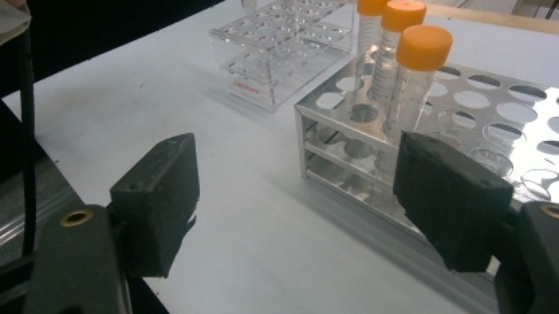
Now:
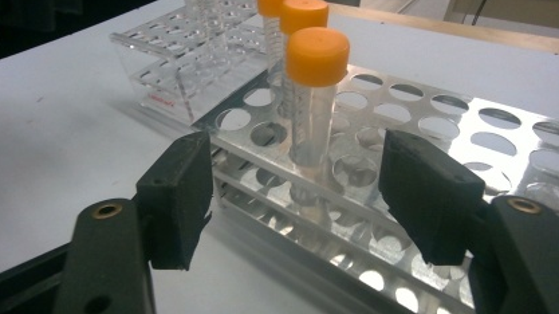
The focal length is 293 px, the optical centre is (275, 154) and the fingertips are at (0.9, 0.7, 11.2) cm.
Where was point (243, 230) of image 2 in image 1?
[323, 197]
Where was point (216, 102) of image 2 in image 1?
[293, 91]
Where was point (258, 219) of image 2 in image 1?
[337, 186]
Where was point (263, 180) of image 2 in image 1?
[349, 153]
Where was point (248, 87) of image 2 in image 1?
[338, 76]
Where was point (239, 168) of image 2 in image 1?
[324, 142]
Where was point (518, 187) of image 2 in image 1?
out of view
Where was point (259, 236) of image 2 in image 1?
[337, 203]
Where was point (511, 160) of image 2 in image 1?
out of view
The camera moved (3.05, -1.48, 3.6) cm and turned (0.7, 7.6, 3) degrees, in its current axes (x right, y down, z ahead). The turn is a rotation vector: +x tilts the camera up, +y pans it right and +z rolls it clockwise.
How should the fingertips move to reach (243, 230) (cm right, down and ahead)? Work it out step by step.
Match in image 1: (323, 197)
Lens distortion: small
Without the rotation = (323, 197) rotated by (-0.7, -7.6, -3) degrees = (286, 199)
Disparity in x = 286 − 243 = 43 px
Pixels from centre = 286 − 275 = 11 px
Depth = (focal length × move right − pixels from centre × move ahead) / disparity = (293 × 3.05 − 11 × 3.6) / 43 = (893.65 − 39.6) / 43 = 854.05 / 43 = 19.9 cm
Right of the camera = (x − centre x) × depth / focal length = (243 − 275) × 19.9 / 293 = -2.2 cm
Down from the camera = (y − centre y) × depth / focal length = (230 − 154) × 19.9 / 293 = 5.2 cm
Offset = (right, down, depth) − fingertips = (-2.2, 5.2, 19.9) − (0.9, 0.7, 11.2) = (-3.1, 4.5, 8.7) cm
Between the fingers? no
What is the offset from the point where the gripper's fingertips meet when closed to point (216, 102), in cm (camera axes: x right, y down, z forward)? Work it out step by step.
Match in image 1: (293, 91)
Lens distortion: small
Without the rotation = (293, 91) rotated by (-0.7, -7.6, -3) degrees = (251, 95)
Disparity in x = 251 − 216 = 35 px
Pixels from centre = 251 − 275 = -24 px
Depth = (focal length × move right − pixels from centre × move ahead) / disparity = (293 × 3.05 − (-24) × 3.6) / 35 = (893.65 − (-86.4)) / 35 = 980.05 / 35 = 28.0 cm
Right of the camera = (x − centre x) × depth / focal length = (216 − 275) × 28.0 / 293 = -5.6 cm
Down from the camera = (y − centre y) × depth / focal length = (102 − 154) × 28.0 / 293 = -5.0 cm
Offset = (right, down, depth) − fingertips = (-5.6, -5.0, 28.0) − (0.9, 0.7, 11.2) = (-6.5, -5.7, 16.8) cm
Between the fingers? no
